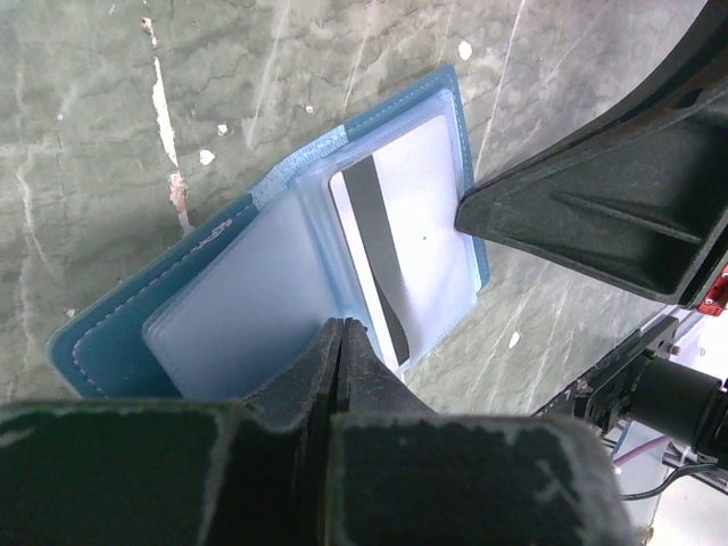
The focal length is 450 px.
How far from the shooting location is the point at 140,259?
4.58 inches

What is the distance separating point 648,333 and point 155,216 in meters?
0.459

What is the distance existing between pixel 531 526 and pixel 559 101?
0.238 m

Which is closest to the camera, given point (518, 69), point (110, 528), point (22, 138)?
point (110, 528)

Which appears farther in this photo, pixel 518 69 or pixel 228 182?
pixel 518 69

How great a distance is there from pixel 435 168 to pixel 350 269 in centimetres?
5.1

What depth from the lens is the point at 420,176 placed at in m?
0.160

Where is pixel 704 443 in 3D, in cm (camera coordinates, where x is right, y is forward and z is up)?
(26.8, 34.5, -13.1)

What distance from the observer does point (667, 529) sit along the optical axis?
0.808m

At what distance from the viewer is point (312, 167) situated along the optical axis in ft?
0.442

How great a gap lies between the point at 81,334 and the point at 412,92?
12.9 cm

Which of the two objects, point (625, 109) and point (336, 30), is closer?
point (336, 30)

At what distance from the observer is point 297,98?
13.3 cm

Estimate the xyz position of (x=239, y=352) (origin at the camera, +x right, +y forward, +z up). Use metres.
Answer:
(-0.033, 0.118, -0.020)

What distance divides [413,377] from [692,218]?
12.4 centimetres

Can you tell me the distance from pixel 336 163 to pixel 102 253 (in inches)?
2.69

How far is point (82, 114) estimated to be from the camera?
0.100 m

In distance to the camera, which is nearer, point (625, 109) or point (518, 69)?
point (625, 109)

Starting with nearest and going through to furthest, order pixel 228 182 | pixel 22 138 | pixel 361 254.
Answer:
pixel 22 138 < pixel 228 182 < pixel 361 254

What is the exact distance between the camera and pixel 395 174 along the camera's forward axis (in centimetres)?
15.1

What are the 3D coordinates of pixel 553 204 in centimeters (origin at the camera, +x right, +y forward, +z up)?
(7.0, 16.2, 2.6)

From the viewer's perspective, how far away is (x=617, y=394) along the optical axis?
38.5cm

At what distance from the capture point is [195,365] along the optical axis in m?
0.112
